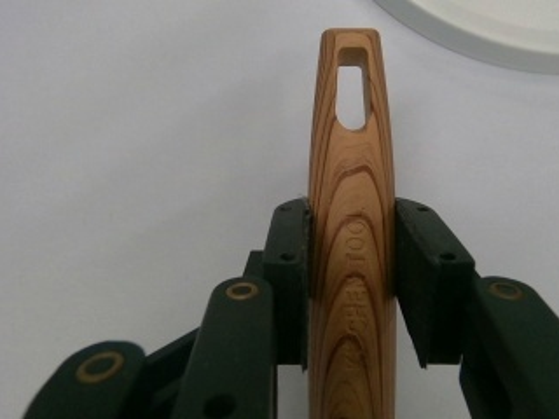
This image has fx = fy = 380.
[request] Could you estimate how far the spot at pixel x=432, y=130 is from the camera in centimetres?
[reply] About 14.4 cm.
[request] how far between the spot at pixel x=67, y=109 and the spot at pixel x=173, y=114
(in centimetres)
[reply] Straight line: 4.2 cm.
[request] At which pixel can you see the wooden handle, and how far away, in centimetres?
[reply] x=351, y=217, 9.1 cm
